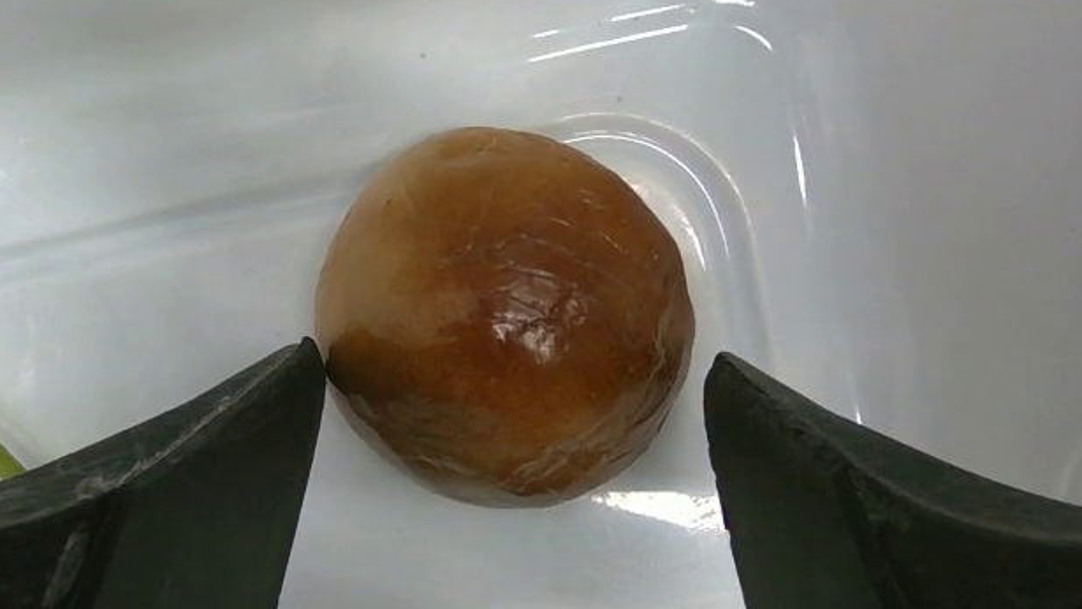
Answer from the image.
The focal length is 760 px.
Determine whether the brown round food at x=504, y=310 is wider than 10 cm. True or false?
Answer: false
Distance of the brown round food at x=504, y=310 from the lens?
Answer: approximately 123 mm
